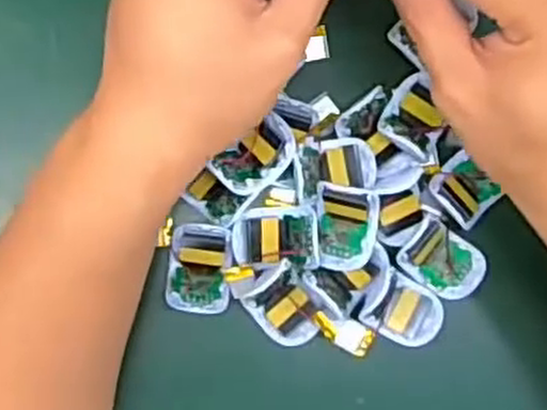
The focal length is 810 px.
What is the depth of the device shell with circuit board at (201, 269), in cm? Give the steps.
Opposite edges: (197, 223), (197, 314)
Real size ≈ 4.4 cm
Size in pixels = 314 - 223 = 91 px
Depth = focal length · real size / size in pixels = 810 · 4.4 / 91 = 39.2 cm
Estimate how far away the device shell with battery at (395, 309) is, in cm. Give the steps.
Opposite edges: (380, 293), (438, 333)
Real size ≈ 3.5 cm
Size in pixels = √((438 - 380)² + (333 - 293)²) = 70 px
Depth = focal length · real size / size in pixels = 810 · 3.5 / 70 = 40.5 cm
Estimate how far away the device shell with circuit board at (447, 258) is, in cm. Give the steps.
Opposite edges: (411, 238), (477, 287)
Real size ≈ 4.0 cm
Size in pixels = √((477 - 411)² + (287 - 238)²) = 82 px
Depth = focal length · real size / size in pixels = 810 · 4.0 / 82 = 39.5 cm
